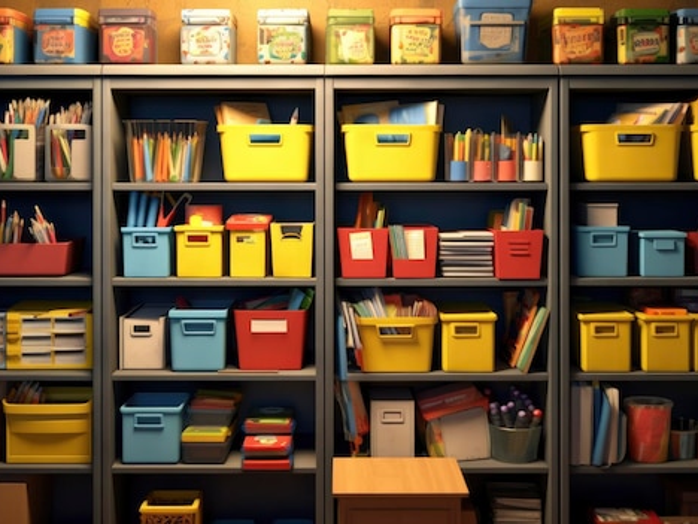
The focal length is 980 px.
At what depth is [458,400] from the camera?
3.81 meters

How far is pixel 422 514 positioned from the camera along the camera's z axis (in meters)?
2.88

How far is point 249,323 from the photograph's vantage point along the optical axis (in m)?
3.74

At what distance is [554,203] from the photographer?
3.68m

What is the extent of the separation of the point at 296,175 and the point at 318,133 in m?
0.18

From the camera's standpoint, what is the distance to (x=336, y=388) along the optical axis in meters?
3.79

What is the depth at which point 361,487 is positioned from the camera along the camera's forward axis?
291 centimetres

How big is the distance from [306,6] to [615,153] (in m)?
1.36

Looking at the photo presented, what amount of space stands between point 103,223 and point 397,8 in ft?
4.77

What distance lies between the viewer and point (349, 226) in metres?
4.05

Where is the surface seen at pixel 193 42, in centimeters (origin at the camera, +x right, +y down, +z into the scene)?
(-58, -82, 365)

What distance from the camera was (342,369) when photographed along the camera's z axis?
3706 mm

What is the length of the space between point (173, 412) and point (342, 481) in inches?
37.8

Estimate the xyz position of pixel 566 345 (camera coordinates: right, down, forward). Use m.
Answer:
(0.81, 0.31, 3.72)

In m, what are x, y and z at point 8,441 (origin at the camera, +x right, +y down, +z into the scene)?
(-1.30, 0.68, 3.70)

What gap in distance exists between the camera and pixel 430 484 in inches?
116

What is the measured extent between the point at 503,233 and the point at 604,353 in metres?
0.59

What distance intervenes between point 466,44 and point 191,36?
102 centimetres
